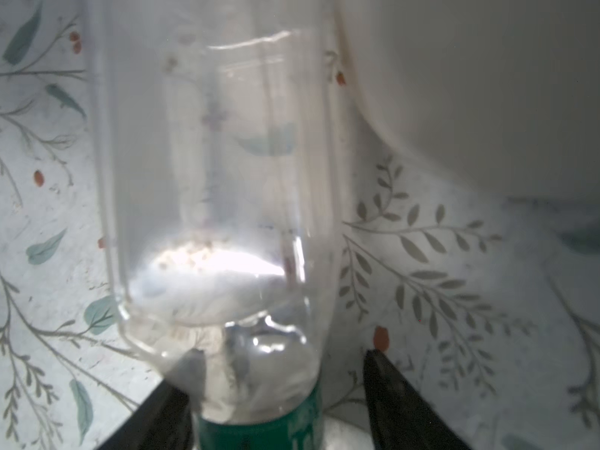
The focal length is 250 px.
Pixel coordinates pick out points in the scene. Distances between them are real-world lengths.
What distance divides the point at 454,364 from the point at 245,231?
93 mm

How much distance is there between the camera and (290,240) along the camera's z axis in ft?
0.337

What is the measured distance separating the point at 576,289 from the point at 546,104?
6.4 cm

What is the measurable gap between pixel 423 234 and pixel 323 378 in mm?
66

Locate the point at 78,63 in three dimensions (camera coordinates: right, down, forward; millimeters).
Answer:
(-112, -76, 118)

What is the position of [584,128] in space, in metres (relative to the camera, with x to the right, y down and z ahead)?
(0.102, -0.033, 0.097)

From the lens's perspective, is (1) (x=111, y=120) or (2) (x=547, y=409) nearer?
(2) (x=547, y=409)

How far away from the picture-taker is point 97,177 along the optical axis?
11.6 cm

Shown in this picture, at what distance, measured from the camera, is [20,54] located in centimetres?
12.2

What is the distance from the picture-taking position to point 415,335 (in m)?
0.100

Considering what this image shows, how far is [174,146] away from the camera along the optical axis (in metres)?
0.111

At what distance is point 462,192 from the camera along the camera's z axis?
100mm

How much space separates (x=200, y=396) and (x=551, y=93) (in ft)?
0.519

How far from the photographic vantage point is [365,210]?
103 millimetres

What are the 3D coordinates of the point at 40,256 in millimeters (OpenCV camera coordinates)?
(-129, 15, 118)

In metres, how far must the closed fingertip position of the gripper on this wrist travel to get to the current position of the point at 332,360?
0.021

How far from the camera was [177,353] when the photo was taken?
0.105m

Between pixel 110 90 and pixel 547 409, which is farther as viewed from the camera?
pixel 110 90

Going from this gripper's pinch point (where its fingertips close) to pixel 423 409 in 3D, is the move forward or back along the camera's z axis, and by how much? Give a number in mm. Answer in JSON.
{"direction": "back", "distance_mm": 28}

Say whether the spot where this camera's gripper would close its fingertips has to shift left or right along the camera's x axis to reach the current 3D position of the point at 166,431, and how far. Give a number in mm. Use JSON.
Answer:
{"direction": "left", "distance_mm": 29}

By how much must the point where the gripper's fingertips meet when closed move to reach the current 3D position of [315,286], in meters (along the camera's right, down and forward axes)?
(0.012, -0.025, 0.007)

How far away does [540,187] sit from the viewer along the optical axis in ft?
0.319

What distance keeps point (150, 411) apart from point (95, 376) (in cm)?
7.7
